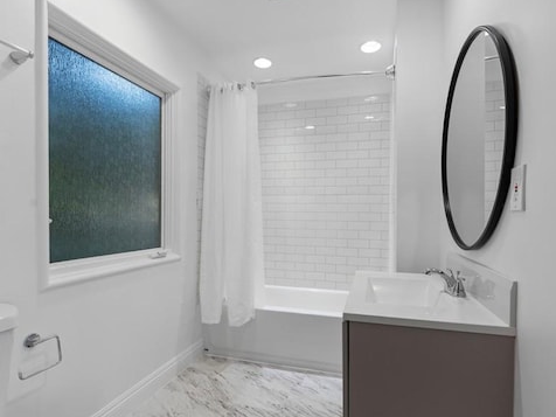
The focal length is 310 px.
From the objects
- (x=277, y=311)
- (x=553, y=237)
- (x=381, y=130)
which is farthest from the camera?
(x=381, y=130)

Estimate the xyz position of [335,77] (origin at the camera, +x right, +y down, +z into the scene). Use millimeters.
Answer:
(503, -1123, 2723)

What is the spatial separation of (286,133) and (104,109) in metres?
1.94

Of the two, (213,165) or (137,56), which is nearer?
(137,56)

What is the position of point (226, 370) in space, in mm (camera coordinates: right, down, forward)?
(-382, 1209, 2315)

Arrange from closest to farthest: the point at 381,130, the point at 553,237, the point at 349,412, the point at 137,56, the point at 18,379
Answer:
the point at 553,237 < the point at 349,412 < the point at 18,379 < the point at 137,56 < the point at 381,130

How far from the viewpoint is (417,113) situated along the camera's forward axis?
2.00 m

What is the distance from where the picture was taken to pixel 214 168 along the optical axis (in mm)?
2530

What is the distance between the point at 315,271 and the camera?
3299mm

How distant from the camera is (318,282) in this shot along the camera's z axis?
328cm

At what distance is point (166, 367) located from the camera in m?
2.14

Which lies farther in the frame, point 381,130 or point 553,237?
point 381,130

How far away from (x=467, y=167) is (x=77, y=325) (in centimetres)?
195

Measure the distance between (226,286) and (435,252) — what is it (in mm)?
1546

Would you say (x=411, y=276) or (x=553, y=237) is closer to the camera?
(x=553, y=237)

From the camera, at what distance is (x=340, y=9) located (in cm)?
206

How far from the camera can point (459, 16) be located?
5.18 ft

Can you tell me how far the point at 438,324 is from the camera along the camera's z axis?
0.95 meters

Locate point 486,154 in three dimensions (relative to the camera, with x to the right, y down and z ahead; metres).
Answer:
(0.77, -0.20, 1.14)

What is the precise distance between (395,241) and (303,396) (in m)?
1.20

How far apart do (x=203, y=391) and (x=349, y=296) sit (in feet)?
4.48

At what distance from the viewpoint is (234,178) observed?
249cm

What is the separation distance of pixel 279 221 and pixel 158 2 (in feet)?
7.05
